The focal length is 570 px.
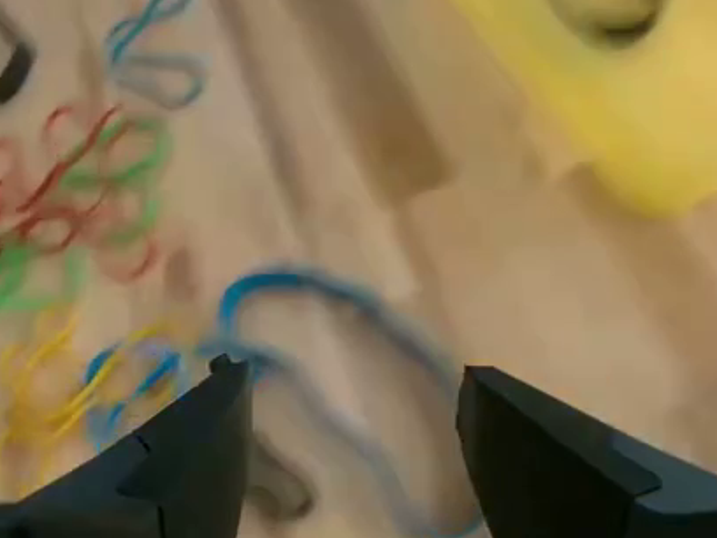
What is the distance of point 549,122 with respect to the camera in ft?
0.99

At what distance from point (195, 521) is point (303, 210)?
0.24 m

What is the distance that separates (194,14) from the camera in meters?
0.38

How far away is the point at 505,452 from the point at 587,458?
0.059ft

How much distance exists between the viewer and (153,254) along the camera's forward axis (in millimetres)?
301

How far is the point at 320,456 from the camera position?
24.5cm

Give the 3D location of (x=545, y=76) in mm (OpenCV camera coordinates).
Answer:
(98, -101, 312)

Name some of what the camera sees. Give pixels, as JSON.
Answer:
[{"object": "blue band", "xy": [324, 345]}]

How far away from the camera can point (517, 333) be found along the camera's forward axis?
0.26 m

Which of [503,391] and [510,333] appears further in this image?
[510,333]

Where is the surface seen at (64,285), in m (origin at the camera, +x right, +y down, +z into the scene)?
(-0.162, 0.009, 0.299)

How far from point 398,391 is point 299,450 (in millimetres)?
51

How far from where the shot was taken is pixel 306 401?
256 millimetres

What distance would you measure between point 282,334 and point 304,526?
8.6 cm

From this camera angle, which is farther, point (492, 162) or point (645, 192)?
point (492, 162)

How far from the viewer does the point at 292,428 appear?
252 millimetres

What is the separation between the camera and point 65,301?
29.4cm

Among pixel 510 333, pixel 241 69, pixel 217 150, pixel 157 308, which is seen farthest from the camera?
pixel 241 69
